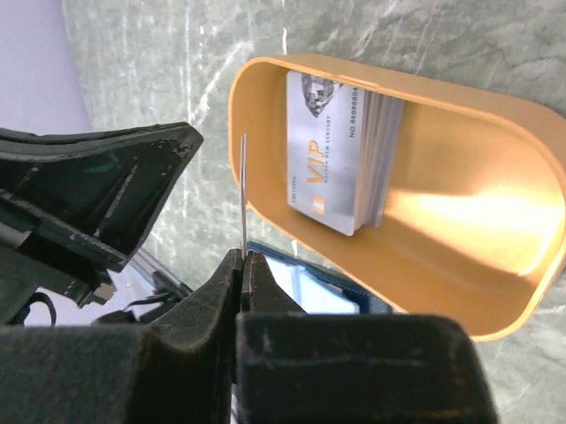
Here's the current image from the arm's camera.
The surface at (268, 117) and the surface at (126, 170) differ in depth, and the closer of them is the surface at (126, 170).
The surface at (48, 395) appears at a camera distance of 29mm.
When the surface at (564, 241) and the surface at (54, 117) are compared by camera distance, the farther is the surface at (54, 117).
The surface at (20, 170) sits 157mm from the camera.
The range from the camera to the surface at (439, 46) is 179mm.
distance from the surface at (20, 170) to the surface at (564, 241) is roughly 208mm
